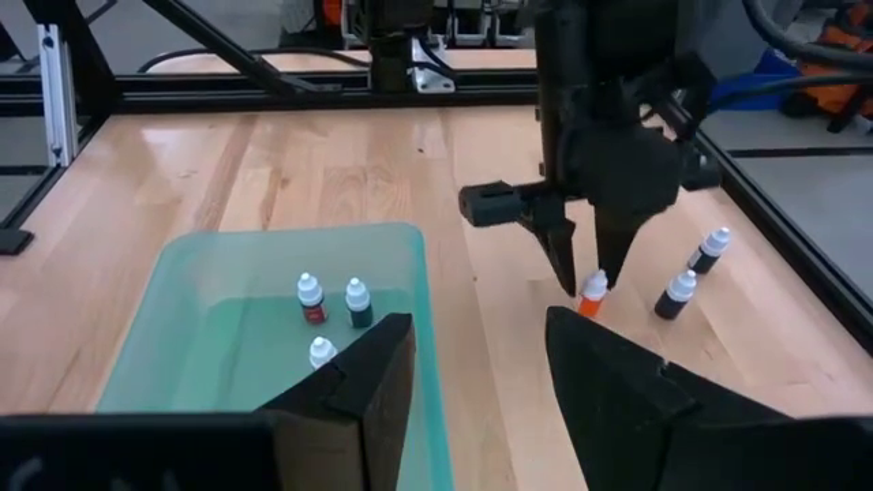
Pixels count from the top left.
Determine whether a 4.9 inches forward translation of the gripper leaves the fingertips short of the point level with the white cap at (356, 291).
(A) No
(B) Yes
(B)
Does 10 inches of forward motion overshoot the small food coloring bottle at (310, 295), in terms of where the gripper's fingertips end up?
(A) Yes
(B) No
(A)
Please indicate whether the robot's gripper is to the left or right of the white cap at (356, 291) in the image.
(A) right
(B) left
(A)
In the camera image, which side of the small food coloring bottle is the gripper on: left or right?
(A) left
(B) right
(B)
